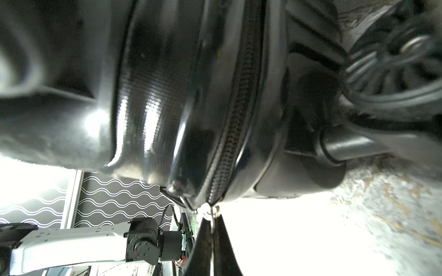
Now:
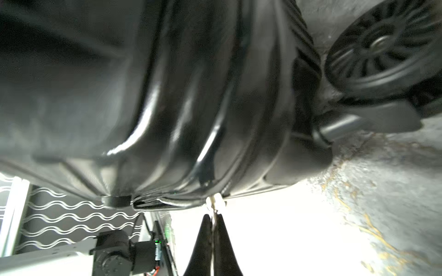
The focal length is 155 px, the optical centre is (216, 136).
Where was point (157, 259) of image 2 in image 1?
[183, 249]
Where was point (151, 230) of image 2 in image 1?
[179, 221]
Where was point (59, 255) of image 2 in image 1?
[100, 233]
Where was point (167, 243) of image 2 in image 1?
[192, 235]
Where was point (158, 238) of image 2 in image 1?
[184, 230]
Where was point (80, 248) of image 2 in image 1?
[117, 230]
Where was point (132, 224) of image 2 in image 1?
[162, 214]
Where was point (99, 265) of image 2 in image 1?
[132, 248]
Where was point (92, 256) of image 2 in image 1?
[125, 238]
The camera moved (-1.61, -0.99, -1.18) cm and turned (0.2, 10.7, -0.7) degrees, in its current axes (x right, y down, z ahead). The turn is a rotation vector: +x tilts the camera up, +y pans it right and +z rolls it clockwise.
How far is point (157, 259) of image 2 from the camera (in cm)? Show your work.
In image 1: (183, 249)
Lens distortion: small, but non-square pixels can throw off triangulation
Estimated depth ≈ 39.5 cm
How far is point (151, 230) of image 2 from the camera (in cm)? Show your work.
In image 1: (179, 221)
Lens distortion: small, but non-square pixels can throw off triangulation
Estimated depth ≈ 53.2 cm
